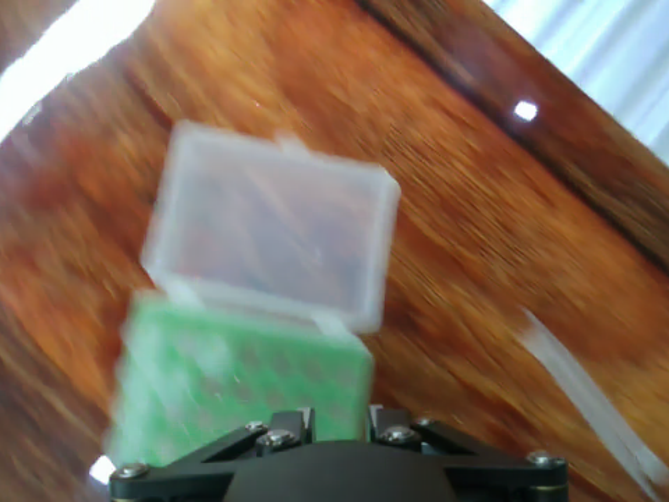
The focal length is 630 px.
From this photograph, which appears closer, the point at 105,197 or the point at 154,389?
the point at 154,389

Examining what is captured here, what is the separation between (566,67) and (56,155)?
38.6cm

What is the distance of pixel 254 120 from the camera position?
1.545 feet

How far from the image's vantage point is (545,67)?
472 millimetres

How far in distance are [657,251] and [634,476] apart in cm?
16.9

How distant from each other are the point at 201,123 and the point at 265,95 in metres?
0.052

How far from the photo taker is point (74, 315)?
0.471m

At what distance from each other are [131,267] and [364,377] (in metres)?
0.219

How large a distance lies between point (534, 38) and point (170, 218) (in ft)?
0.996

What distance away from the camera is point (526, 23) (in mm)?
473

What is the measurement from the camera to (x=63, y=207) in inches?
18.51

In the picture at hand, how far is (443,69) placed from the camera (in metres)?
0.471

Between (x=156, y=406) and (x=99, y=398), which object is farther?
(x=99, y=398)

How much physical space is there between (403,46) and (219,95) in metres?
0.142

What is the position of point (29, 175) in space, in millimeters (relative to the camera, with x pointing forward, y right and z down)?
(470, -223, -56)

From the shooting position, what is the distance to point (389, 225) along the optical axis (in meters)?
0.471

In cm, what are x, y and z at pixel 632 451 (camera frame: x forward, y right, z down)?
(47.1, 22.4, 15.0)

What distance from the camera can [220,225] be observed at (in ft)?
1.500

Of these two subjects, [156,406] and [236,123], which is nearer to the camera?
[156,406]

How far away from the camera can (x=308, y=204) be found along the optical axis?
1.518 feet

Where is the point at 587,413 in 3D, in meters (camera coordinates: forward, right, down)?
(0.472, 0.190, 0.122)
